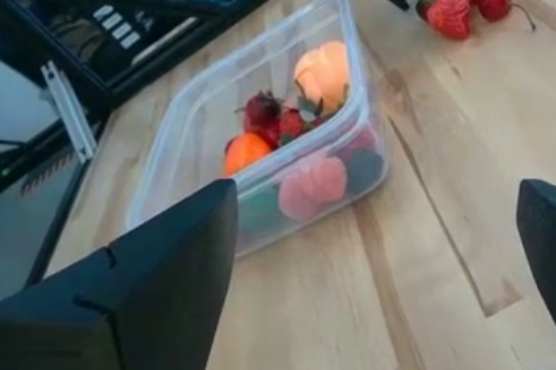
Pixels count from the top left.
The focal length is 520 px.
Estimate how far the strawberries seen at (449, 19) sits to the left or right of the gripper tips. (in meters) Right: 0.062 m
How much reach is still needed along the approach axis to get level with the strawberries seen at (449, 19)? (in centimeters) 27.1 cm
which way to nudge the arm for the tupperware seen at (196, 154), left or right Left
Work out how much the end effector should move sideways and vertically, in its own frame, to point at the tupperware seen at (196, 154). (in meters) Left: 0.132 m / down: 0.121 m
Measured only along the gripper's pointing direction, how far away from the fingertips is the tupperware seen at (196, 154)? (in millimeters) 284 mm
